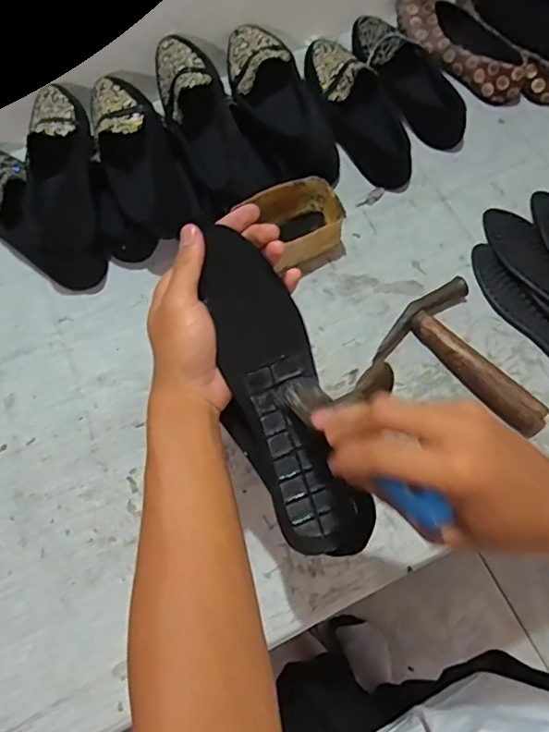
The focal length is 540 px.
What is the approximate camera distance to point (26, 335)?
2.047ft

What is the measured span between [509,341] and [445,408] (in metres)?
0.374

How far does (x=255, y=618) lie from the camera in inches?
11.83

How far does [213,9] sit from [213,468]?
824 mm

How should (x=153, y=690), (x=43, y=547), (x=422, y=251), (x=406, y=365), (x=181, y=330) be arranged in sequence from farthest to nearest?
(x=422, y=251) > (x=406, y=365) > (x=43, y=547) > (x=181, y=330) > (x=153, y=690)

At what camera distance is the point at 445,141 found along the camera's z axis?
712 mm

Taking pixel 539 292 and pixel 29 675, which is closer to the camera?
pixel 29 675

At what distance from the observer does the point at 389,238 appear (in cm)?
67.1

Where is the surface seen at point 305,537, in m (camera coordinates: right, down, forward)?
(0.022, 0.122, 0.384)

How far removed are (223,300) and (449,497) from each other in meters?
0.200

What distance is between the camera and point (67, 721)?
467mm

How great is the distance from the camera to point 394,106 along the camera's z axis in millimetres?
712

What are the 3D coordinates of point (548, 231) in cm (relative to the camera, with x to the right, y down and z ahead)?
(32.2, -15.8, 63.7)

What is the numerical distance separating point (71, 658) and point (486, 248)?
0.618m

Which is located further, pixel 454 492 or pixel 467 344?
pixel 467 344

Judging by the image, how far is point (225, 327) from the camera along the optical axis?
38.1 centimetres

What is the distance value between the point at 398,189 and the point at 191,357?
471 millimetres

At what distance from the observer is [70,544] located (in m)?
0.531

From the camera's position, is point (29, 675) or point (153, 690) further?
point (29, 675)

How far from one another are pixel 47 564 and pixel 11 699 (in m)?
0.113

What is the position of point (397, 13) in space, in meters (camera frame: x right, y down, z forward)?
(0.184, -0.525, 0.807)

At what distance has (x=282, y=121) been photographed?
642mm

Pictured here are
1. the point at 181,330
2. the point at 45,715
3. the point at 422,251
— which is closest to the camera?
the point at 181,330
